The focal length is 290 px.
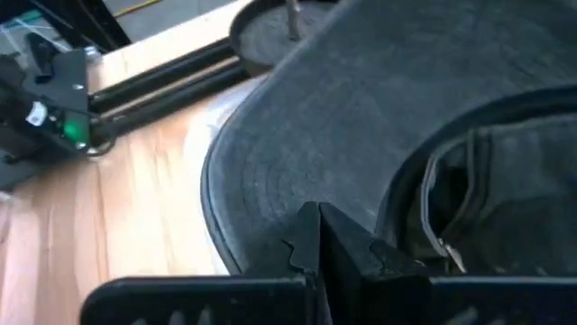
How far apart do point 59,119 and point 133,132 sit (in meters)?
0.078

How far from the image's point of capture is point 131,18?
2.110 metres

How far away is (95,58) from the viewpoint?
43.3 centimetres

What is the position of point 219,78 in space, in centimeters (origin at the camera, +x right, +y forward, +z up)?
(-9.3, 36.3, 10.5)

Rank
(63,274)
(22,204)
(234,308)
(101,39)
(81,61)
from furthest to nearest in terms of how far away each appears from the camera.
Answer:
1. (101,39)
2. (81,61)
3. (22,204)
4. (63,274)
5. (234,308)

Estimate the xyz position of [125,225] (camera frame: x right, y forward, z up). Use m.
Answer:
(-0.166, 0.288, -0.061)

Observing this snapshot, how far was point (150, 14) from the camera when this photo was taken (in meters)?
2.094

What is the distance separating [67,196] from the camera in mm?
319

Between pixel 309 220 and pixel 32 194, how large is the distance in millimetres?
385

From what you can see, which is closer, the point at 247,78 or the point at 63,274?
the point at 63,274

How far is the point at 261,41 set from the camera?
10.47 inches

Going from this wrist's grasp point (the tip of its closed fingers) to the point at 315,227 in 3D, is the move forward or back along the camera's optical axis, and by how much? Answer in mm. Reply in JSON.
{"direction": "back", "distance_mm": 26}

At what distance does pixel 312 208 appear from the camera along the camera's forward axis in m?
0.099

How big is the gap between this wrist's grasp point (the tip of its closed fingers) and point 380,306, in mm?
59

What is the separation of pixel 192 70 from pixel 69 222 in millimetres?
220

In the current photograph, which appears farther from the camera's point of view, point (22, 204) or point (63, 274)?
point (22, 204)

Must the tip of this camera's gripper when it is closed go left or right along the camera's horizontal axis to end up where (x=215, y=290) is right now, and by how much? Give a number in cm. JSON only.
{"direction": "left", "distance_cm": 2.0}

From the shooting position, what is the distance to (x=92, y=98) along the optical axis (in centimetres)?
36.7

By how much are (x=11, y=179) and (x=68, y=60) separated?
0.607 ft

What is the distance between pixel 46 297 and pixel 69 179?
12.8 centimetres

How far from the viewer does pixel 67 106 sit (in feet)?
1.154

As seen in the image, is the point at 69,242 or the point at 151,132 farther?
the point at 151,132

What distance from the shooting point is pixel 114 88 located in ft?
1.226

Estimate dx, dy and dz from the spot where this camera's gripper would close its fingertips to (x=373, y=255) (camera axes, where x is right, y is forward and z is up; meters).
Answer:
(0.007, -0.044, -0.002)

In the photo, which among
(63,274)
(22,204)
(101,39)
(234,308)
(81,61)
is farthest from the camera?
(101,39)

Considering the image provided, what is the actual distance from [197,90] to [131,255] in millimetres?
198

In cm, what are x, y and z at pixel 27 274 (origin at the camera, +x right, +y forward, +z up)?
(-25.3, 27.6, -10.5)
